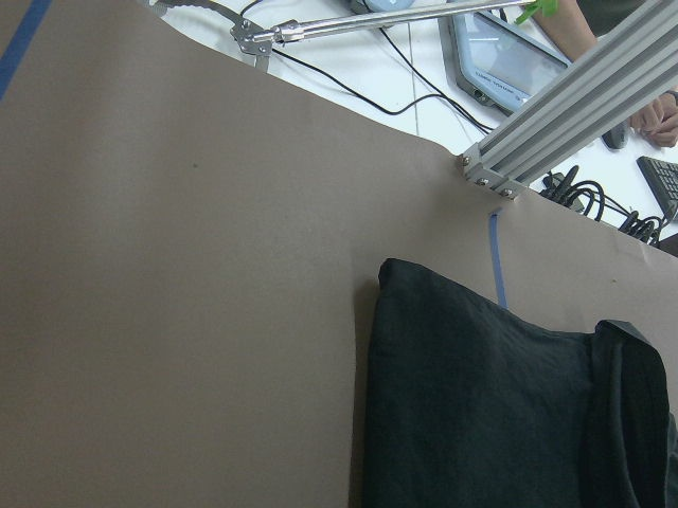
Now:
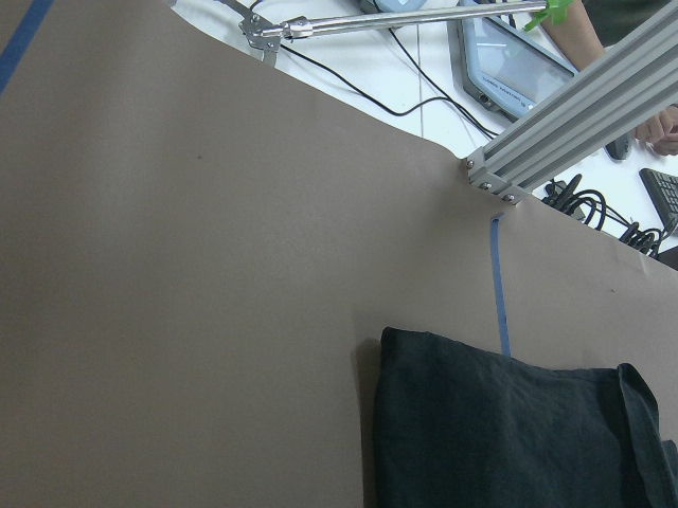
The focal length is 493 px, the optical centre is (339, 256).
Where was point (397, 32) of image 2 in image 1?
[388, 31]
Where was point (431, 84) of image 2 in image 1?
[424, 81]
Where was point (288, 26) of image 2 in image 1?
[279, 31]
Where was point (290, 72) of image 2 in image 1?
[283, 76]
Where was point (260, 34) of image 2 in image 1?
[251, 39]
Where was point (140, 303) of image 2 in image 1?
[141, 313]
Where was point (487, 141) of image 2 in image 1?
[483, 136]
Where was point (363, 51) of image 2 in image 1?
[355, 51]
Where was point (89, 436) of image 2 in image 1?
[96, 448]
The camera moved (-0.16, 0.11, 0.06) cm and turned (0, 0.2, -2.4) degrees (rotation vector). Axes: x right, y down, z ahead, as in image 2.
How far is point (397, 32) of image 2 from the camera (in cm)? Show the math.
Same point in image 1: (388, 31)
Lens distortion: small
With the camera's turn undone = (388, 31) rotated by (0, -0.2, 2.4) degrees = (396, 33)
Disparity in x = 396 - 397 = -1 px, too small to triangulate
Estimated depth ~ 73.7 cm
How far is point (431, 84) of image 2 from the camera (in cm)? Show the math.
Same point in image 1: (424, 81)
Lens distortion: small
With the camera's turn undone = (424, 81) rotated by (0, -0.2, 2.4) degrees = (429, 85)
Disparity in x = 429 - 431 = -2 px, too small to triangulate
Estimated depth ~ 72.6 cm
